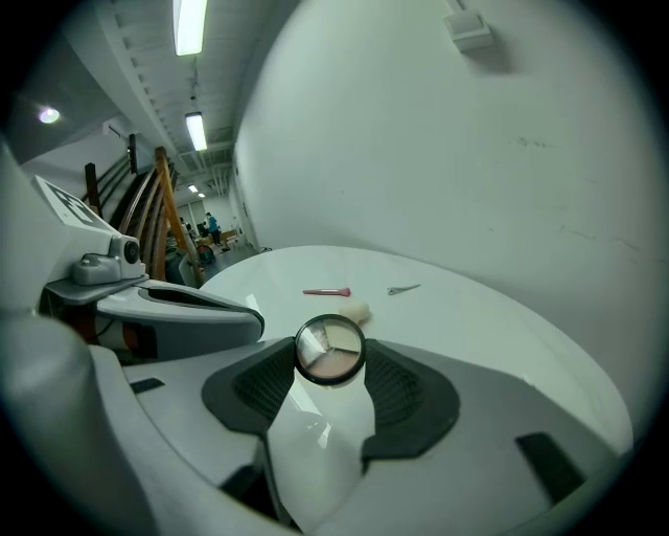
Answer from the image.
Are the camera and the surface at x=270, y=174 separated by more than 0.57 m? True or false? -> True
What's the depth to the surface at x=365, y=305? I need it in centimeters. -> 27.4 cm
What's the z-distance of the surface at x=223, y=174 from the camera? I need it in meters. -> 3.464 m
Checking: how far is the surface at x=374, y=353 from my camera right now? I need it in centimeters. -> 9.2 cm
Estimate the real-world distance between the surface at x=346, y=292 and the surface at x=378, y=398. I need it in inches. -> 10.6 in
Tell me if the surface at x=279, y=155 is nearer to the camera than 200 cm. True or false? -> True
